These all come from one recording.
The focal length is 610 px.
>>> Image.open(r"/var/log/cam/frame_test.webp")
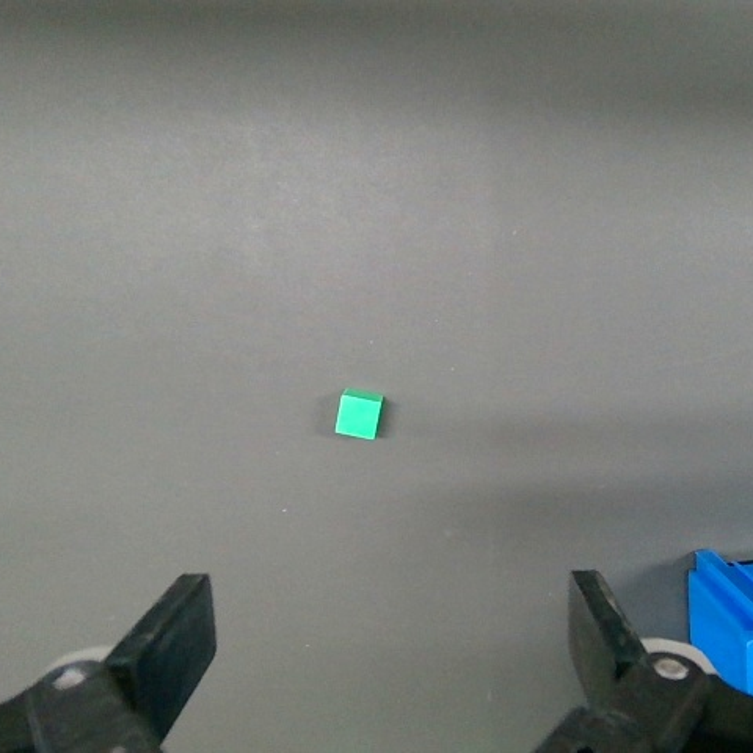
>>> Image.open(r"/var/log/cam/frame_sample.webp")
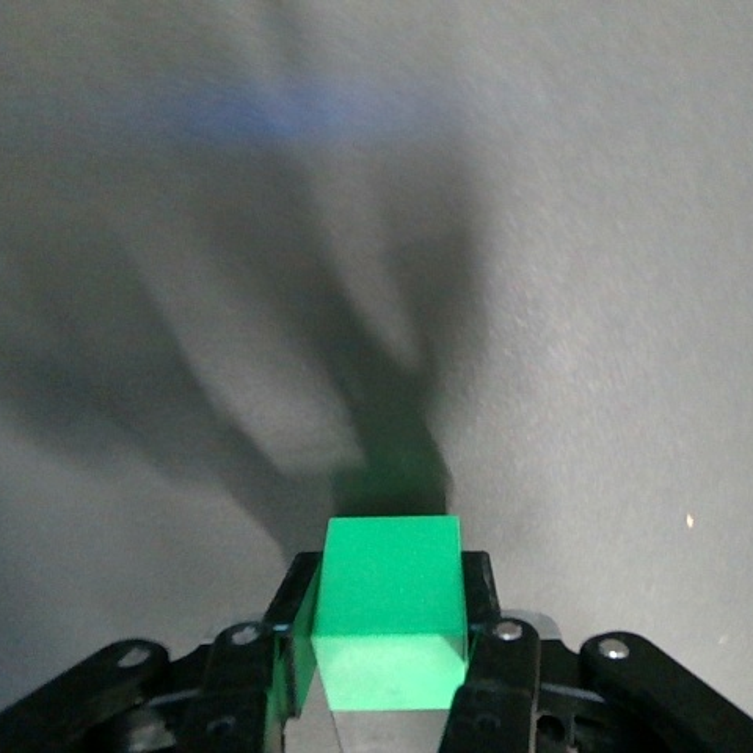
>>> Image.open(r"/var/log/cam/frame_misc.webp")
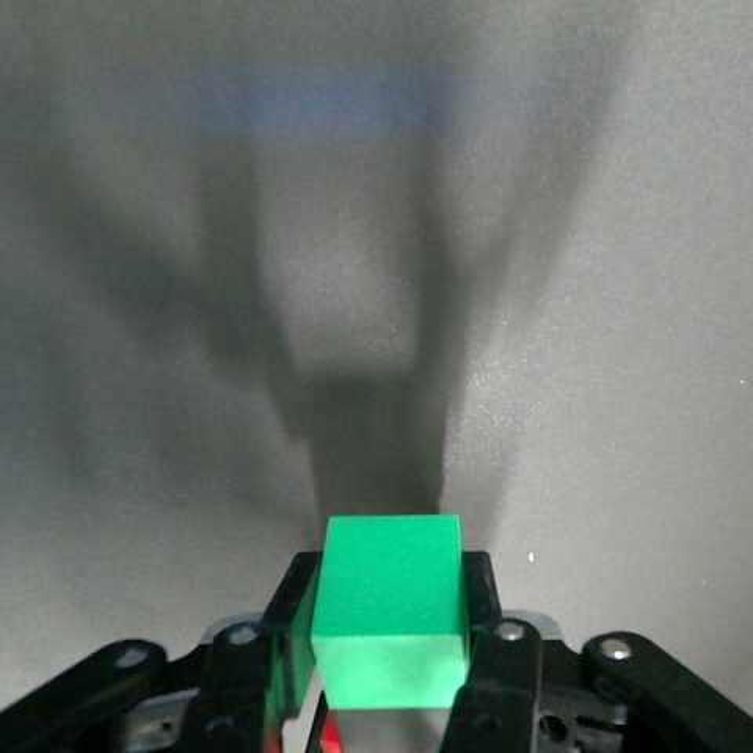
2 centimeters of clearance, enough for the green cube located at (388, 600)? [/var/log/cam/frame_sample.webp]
No.

